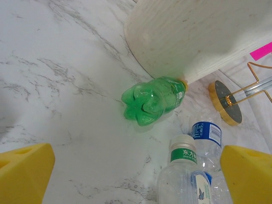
| Euclidean the surface at (59, 87)–the green bottle at (155, 100) | 0.126 m |
| the surface at (7, 174) compared to the surface at (114, 182), nearer | The surface at (7, 174) |
| sensor-to-green bottle at (155, 100) distance | 0.229 m |
| depth reading for the surface at (134, 171) | 0.224 m |
